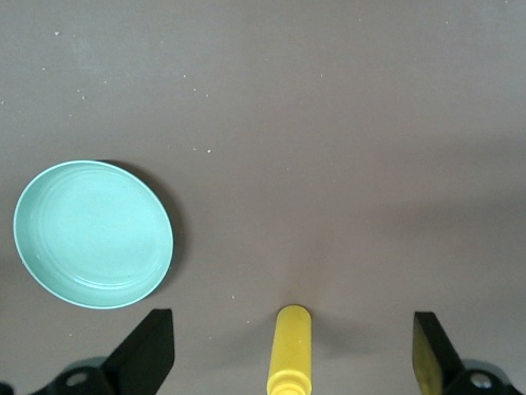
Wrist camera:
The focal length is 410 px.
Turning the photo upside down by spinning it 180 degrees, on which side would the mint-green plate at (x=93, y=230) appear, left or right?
right
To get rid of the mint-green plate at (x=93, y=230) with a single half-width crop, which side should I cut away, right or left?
left
